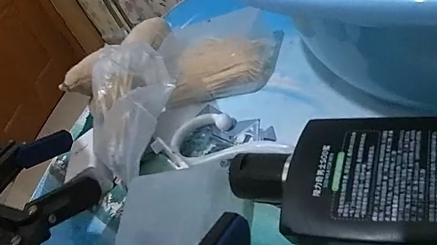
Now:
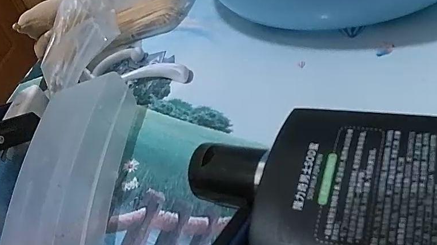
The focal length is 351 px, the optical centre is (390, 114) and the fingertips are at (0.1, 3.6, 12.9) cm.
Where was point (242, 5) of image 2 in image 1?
[356, 77]
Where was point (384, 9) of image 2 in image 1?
out of view
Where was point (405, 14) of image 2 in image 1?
out of view
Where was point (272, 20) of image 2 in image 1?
[392, 95]
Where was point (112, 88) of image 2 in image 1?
[212, 179]
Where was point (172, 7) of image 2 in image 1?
[257, 61]
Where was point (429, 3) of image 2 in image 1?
out of view
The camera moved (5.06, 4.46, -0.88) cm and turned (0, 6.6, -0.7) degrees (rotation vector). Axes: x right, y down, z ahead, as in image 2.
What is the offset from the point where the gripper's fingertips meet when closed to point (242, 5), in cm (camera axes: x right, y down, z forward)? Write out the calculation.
In image 1: (356, 77)
Lens distortion: too large to triangulate
Estimated depth: about 17.7 cm
Right of the camera: about -8.3 cm
Down from the camera: about -6.1 cm
Offset = (right, down, depth) - fingertips = (-8.3, -6.1, 17.7) - (0.1, 3.6, 12.9) = (-8.4, -9.7, 4.8) cm
Is that point where the fingertips would close? no
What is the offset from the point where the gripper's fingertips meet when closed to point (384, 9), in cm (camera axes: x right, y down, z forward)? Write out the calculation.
In image 1: out of view, so can't triangulate
Estimated depth: about 17.5 cm
Right of the camera: about -0.3 cm
Down from the camera: about -5.4 cm
Offset = (right, down, depth) - fingertips = (-0.3, -5.4, 17.5) - (0.1, 3.6, 12.9) = (-0.4, -9.0, 4.6) cm
Is that point where the fingertips would close? no
